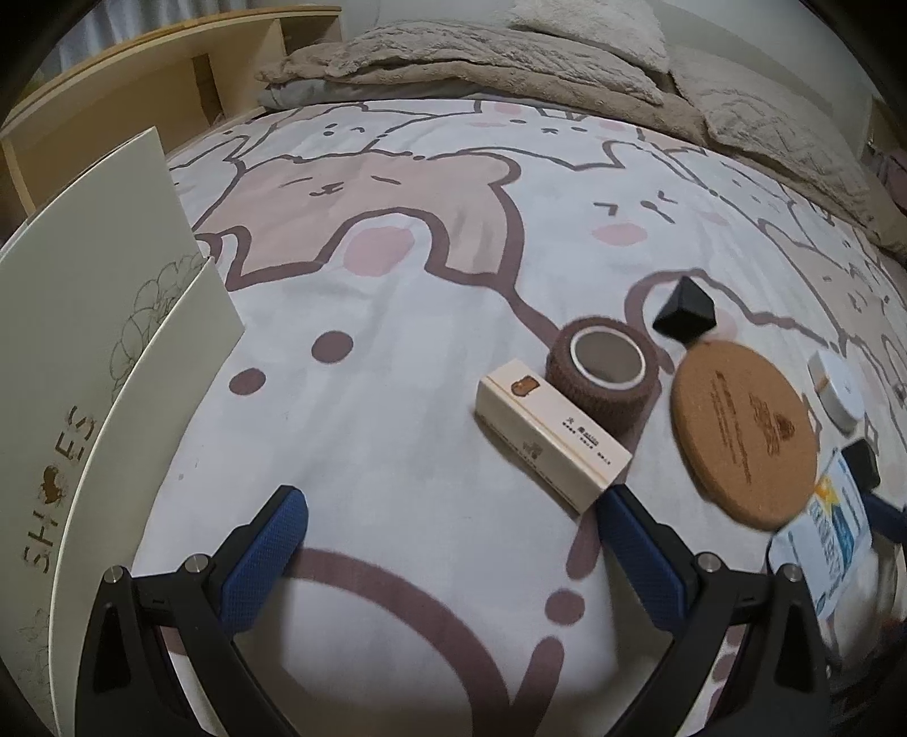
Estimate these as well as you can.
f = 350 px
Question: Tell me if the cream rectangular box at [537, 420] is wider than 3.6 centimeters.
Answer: no

